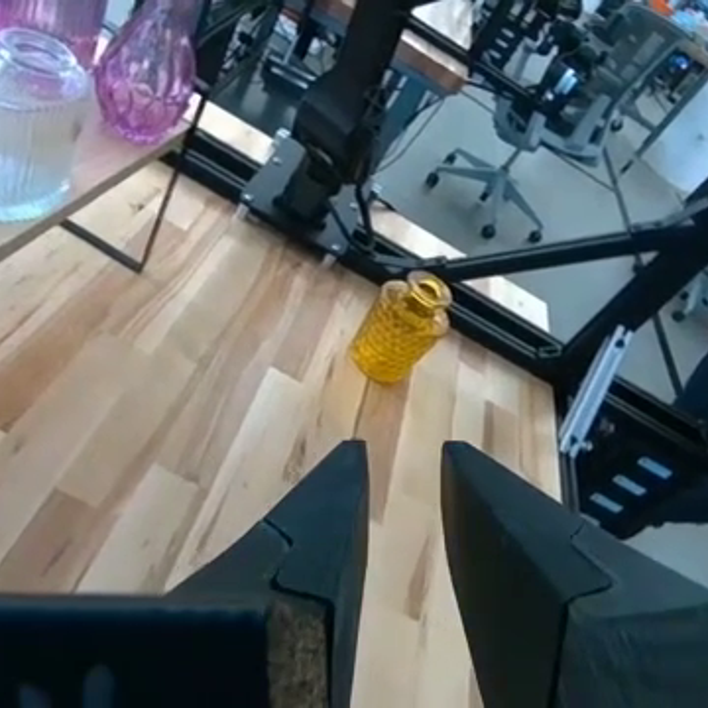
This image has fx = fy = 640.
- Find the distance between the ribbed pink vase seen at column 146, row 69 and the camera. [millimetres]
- 387 mm, roughly.
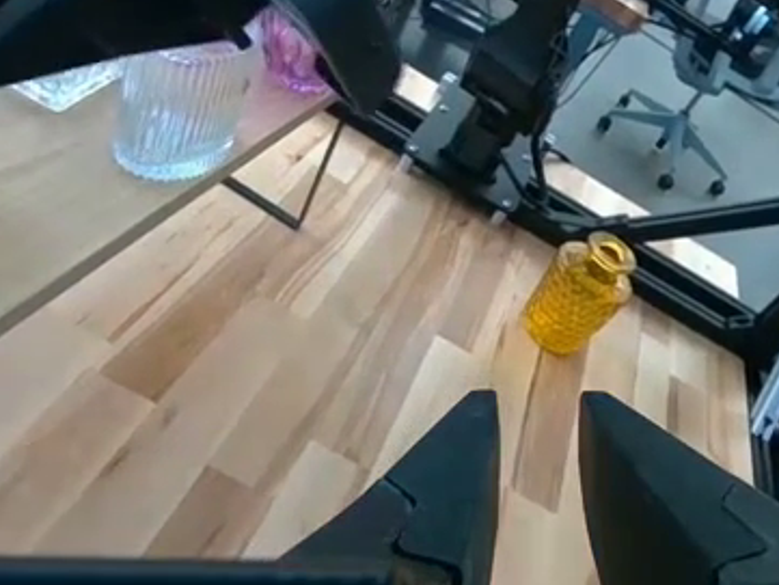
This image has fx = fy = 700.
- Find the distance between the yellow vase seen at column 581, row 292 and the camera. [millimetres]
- 579 mm, roughly.
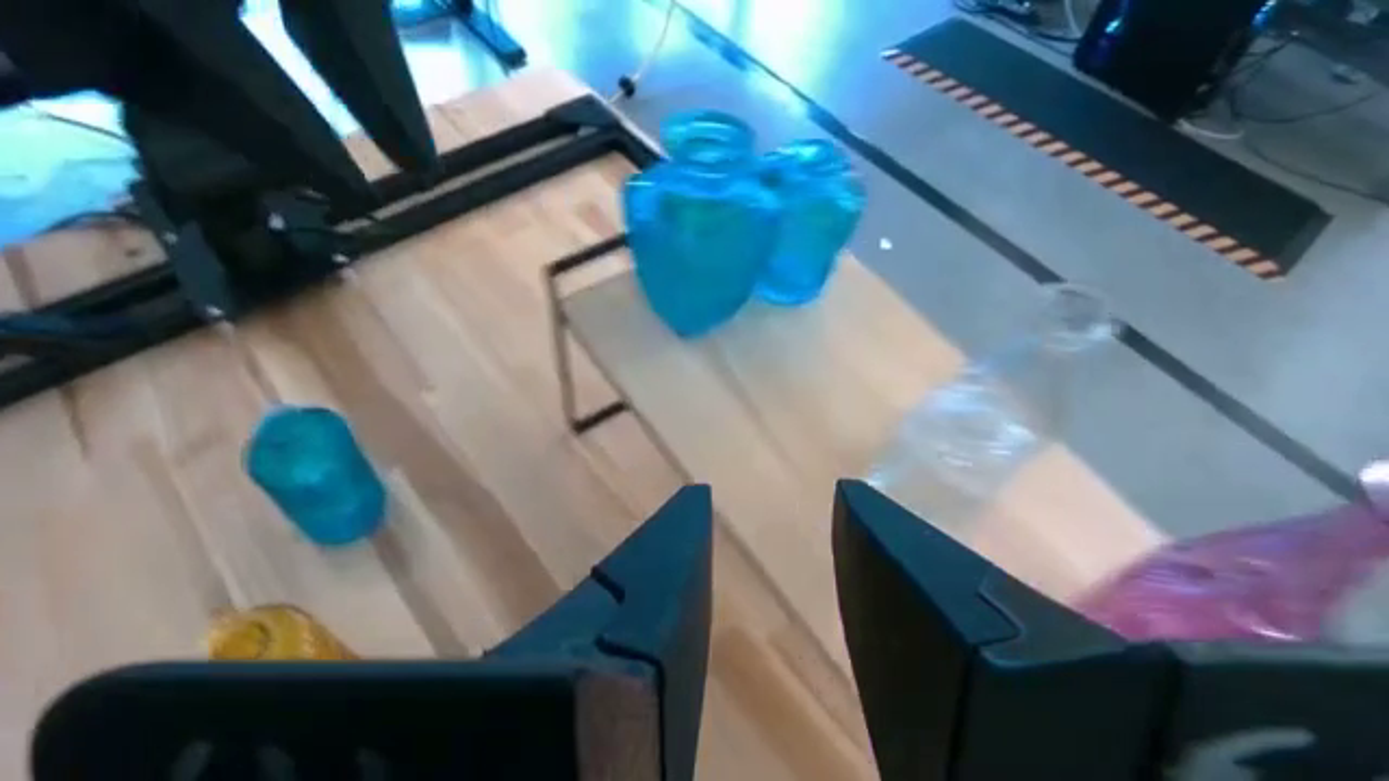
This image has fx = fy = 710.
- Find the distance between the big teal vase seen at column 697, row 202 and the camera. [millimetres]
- 360 mm, roughly.
